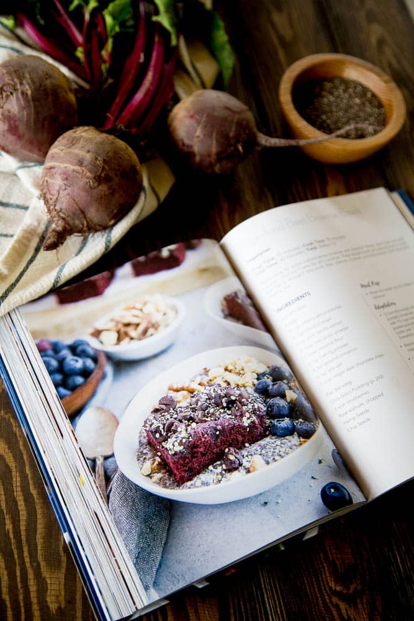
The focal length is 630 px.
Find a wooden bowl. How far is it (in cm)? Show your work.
Position in the image: (348, 72)
Endpoints: (282, 77), (396, 131)
Apparent size = √((396 - 282)² + (131 - 77)²) = 126 px
Physical size ≈ 11.3 cm
Depth = focal length × physical size / apparent size = 630 × 11.3 / 126 = 56.5 cm
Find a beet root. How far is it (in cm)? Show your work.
Position in the image: (226, 131)
Endpoints: (168, 126), (378, 130)
Apparent size = √((378 - 168)² + (130 - 126)²) = 210 px
Physical size ≈ 17.2 cm
Depth = focal length × physical size / apparent size = 630 × 17.2 / 210 = 51.6 cm
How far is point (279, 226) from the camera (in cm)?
51.3
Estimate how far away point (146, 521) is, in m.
0.421
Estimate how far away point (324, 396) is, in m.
0.462
